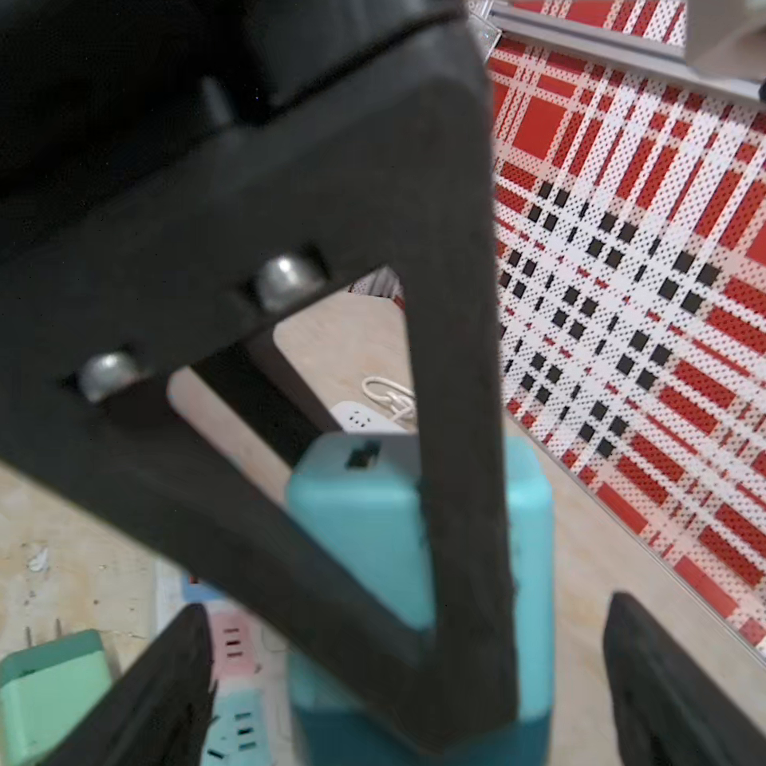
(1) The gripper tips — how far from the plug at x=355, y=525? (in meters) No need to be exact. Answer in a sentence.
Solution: Measured at the fingertips, my distance to the plug at x=355, y=525 is 0.04 m.
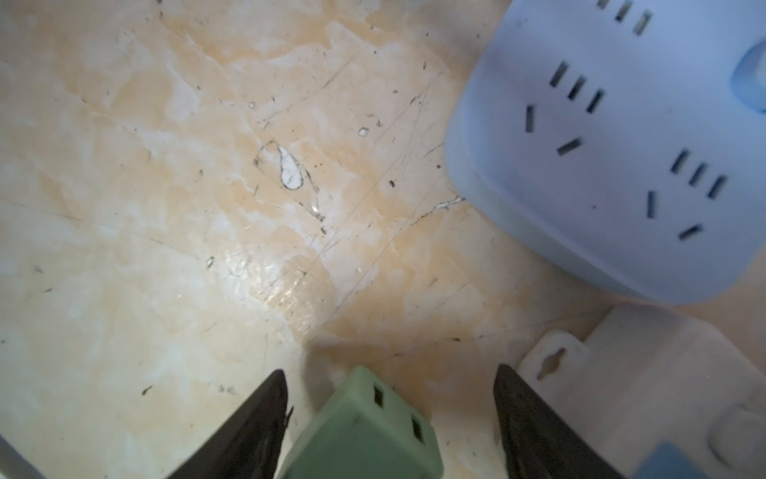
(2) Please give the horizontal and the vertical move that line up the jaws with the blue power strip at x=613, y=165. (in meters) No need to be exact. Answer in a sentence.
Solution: Before approaching the blue power strip at x=613, y=165, the arm must first move 0.07 m to the right and 0.07 m up.
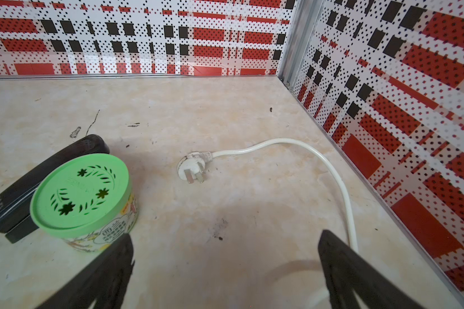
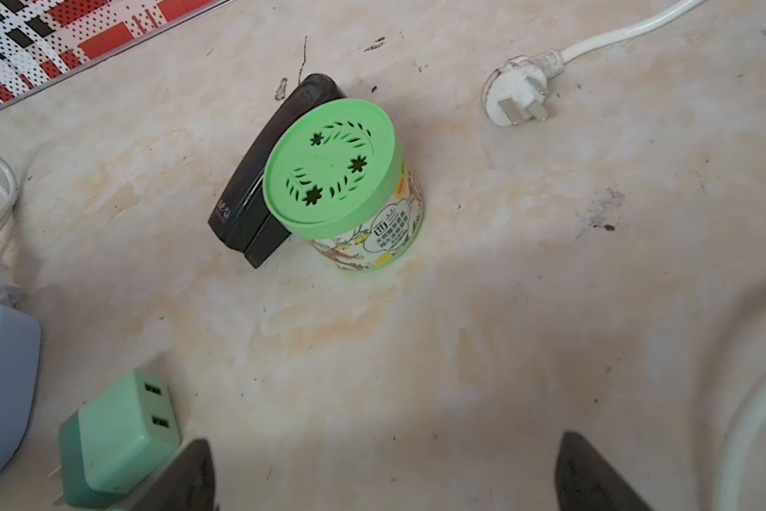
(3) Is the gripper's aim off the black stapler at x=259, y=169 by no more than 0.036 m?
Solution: no
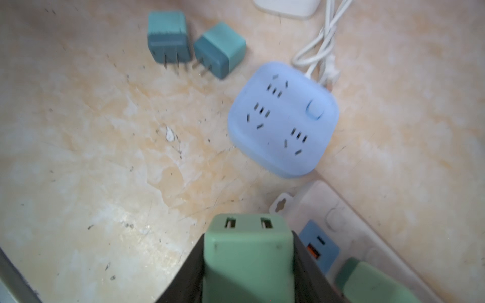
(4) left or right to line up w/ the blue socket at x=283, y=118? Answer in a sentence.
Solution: To grasp the blue socket at x=283, y=118, the jaws have to slide right.
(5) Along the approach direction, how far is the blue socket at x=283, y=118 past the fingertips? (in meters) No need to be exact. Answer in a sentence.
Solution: The blue socket at x=283, y=118 lies ahead of the gripper tips, along the gripper axis, by 0.10 m.
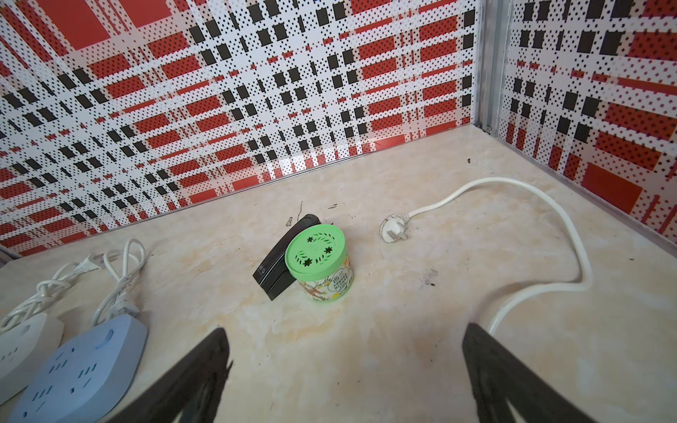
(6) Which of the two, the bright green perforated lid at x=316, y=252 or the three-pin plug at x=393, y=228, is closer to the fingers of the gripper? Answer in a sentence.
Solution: Of the bright green perforated lid at x=316, y=252 and the three-pin plug at x=393, y=228, the fingers are closer to the bright green perforated lid.
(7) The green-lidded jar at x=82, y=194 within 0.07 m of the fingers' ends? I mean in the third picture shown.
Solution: no
